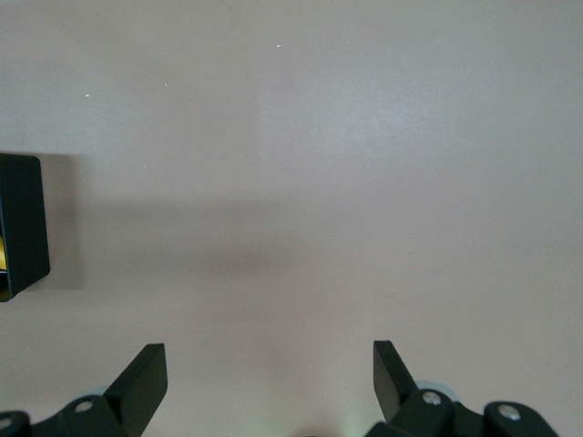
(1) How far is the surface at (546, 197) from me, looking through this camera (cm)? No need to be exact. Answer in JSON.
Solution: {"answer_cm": 60}
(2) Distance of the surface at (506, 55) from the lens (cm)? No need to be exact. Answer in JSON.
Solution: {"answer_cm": 56}
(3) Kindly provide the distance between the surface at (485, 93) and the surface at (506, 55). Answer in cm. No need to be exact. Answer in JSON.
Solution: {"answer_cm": 6}
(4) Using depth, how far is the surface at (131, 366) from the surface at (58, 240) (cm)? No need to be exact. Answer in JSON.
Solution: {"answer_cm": 65}
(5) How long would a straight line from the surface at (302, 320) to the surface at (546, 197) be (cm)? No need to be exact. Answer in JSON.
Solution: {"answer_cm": 48}
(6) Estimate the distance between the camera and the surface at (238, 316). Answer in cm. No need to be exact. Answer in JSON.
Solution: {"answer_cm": 67}
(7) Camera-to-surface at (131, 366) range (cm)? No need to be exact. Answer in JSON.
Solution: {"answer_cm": 13}
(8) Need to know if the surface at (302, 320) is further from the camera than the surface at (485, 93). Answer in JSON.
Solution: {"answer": true}
